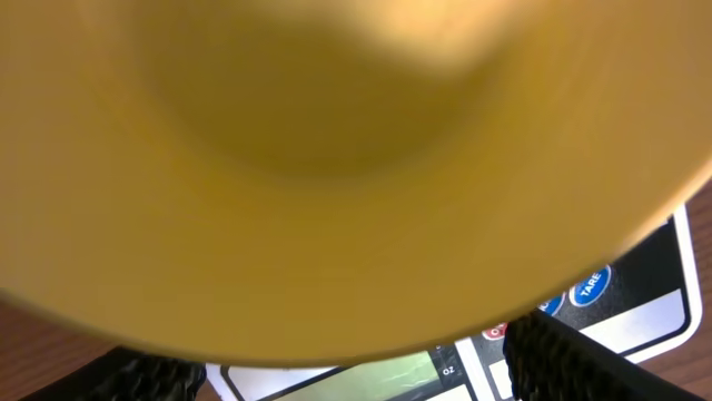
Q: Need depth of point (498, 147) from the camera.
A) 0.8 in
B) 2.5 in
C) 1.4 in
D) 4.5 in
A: B
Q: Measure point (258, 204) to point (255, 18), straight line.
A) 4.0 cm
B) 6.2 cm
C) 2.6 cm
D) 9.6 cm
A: A
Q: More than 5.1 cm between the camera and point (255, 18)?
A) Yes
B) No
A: A
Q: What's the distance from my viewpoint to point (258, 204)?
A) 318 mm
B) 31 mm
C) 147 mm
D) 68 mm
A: D
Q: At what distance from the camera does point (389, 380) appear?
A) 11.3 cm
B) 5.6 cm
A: A
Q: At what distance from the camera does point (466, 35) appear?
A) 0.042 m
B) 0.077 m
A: B
